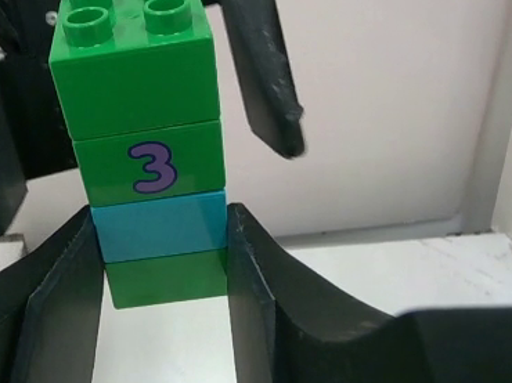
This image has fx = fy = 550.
**Tell me how far the end effector's fingertips are from the green brick at [136, 72]. Answer in cm. Round it. Format: JSON**
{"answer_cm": 5}

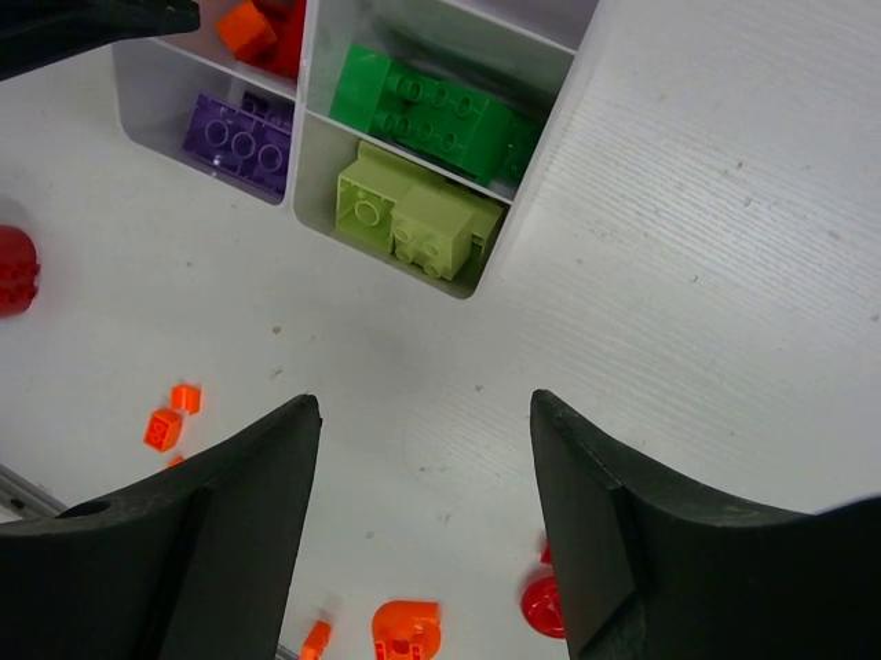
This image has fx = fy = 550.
**Tell me how far the end effector's fingertips are from the purple brick at [230, 138]. Answer in cm. Round it. Format: JSON**
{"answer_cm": 20}

